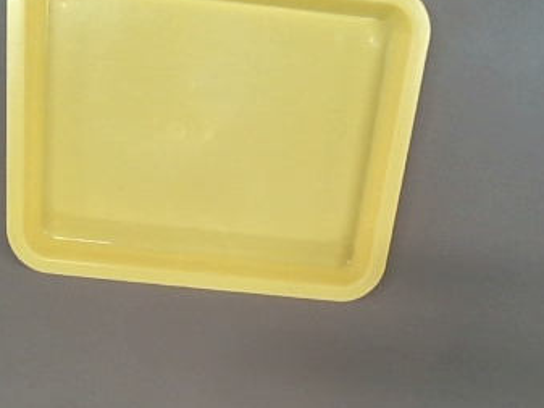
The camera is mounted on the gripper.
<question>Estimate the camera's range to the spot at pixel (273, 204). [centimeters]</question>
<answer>About 56.9 cm.</answer>
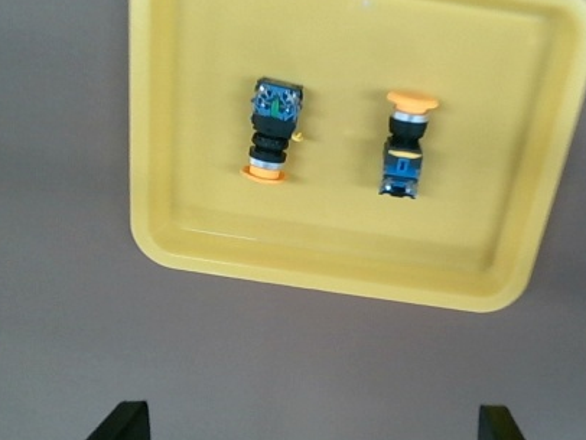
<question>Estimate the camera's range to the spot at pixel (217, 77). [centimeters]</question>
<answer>About 44.7 cm.</answer>
